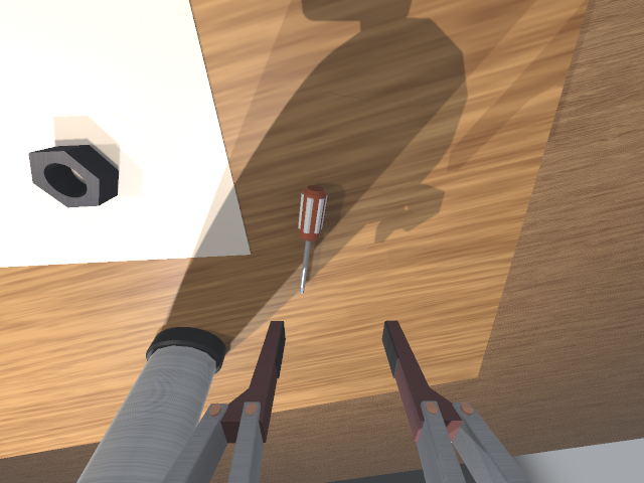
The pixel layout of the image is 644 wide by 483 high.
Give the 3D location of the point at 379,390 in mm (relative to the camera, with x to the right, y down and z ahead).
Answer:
(103, 265, 406)

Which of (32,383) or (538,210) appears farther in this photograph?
(538,210)

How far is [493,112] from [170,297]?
13.49 inches

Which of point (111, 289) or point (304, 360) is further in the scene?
point (304, 360)

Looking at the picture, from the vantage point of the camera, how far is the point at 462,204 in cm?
20.9

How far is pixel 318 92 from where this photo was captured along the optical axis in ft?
0.508

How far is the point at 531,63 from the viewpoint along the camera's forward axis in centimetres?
15.3

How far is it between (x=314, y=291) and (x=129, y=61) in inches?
9.15

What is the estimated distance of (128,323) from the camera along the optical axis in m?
0.272

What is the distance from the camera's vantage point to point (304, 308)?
0.274m

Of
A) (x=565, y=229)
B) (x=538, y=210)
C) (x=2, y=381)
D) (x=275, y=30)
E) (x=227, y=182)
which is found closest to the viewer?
(x=275, y=30)

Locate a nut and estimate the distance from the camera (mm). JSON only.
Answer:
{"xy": [66, 181], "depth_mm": 168}

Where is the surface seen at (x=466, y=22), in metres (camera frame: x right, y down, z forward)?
(0.088, -0.133, 0.139)

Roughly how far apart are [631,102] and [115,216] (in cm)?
134.6

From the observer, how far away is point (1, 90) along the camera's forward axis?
144 mm

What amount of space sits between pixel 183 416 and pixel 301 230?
8.54 inches

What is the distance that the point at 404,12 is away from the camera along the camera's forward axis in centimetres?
13.5

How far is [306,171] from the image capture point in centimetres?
18.4

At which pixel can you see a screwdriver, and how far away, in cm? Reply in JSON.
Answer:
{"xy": [310, 221], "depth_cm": 18.7}
